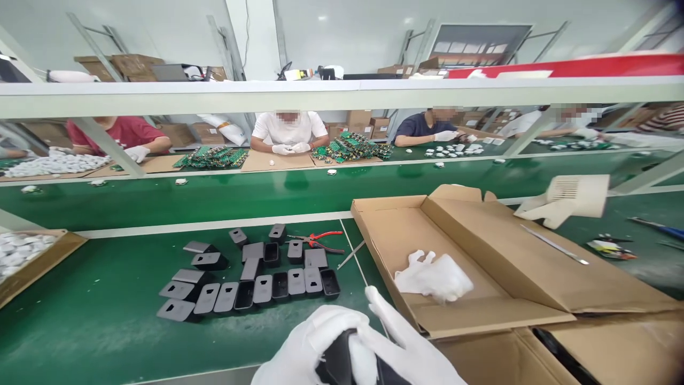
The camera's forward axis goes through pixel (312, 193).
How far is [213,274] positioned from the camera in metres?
0.392

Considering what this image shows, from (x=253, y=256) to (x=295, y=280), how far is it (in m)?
0.118

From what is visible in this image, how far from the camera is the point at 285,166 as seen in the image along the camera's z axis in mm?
910

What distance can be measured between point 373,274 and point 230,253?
367 mm

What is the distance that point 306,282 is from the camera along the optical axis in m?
0.333

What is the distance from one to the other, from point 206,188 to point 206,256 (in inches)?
28.62

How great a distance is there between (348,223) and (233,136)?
10.234 ft

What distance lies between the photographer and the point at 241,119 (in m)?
2.796

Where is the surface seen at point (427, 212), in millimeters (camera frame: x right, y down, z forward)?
(371, 83, 546)

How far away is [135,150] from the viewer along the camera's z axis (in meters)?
0.883

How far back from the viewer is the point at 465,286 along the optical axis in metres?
0.324

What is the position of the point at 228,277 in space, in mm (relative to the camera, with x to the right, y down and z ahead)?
(-195, 259, 394)

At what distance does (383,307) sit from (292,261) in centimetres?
26.5

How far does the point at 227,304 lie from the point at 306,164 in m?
0.776

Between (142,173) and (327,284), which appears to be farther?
(142,173)

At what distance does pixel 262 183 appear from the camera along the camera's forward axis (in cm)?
114.9

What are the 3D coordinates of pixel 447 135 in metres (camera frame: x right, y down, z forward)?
(0.875, -0.500, 1.102)

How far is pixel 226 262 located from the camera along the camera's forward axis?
0.416m

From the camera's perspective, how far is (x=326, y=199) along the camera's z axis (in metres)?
1.477
